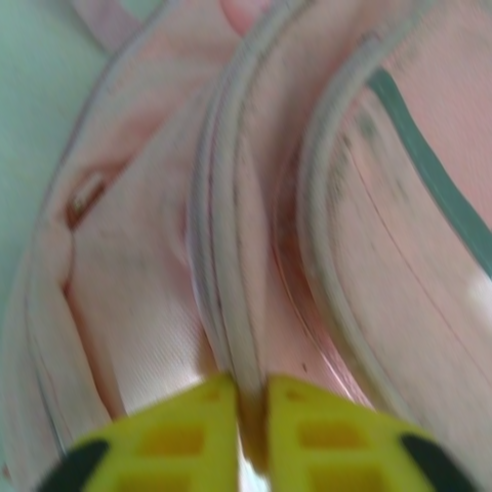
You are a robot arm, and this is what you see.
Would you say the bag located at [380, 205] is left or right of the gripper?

Right

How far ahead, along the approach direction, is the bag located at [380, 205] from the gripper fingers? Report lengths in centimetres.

3.7 cm

